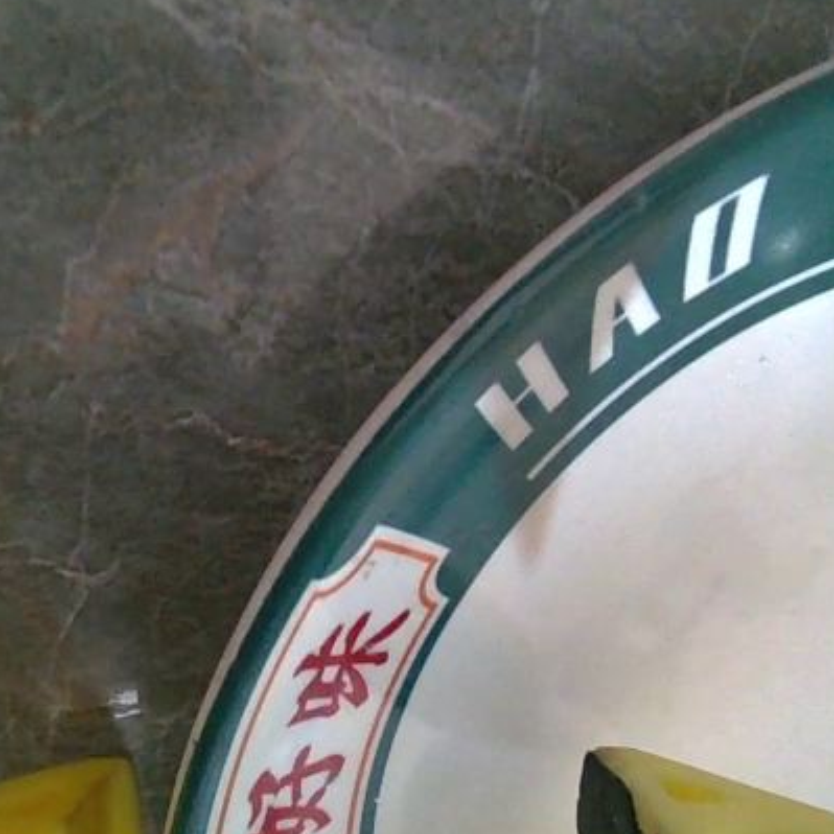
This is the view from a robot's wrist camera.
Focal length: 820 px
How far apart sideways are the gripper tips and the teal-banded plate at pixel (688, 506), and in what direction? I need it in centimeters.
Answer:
right: 3.7 cm
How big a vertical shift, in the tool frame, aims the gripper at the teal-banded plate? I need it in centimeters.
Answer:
up: 3.1 cm
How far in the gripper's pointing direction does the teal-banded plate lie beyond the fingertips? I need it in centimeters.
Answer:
1.3 cm
